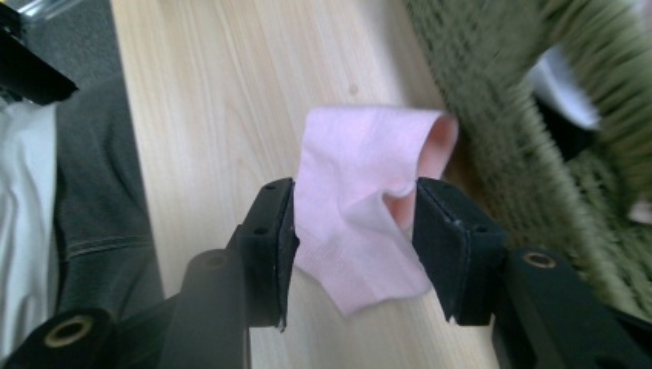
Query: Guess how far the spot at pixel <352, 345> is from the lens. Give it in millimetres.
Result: 179
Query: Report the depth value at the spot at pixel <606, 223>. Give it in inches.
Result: 6.2
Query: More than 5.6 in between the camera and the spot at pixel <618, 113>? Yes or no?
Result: No.
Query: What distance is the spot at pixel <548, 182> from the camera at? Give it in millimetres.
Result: 108
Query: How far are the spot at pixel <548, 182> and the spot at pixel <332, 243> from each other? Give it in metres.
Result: 0.112
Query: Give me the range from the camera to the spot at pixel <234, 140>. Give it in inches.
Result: 8.4
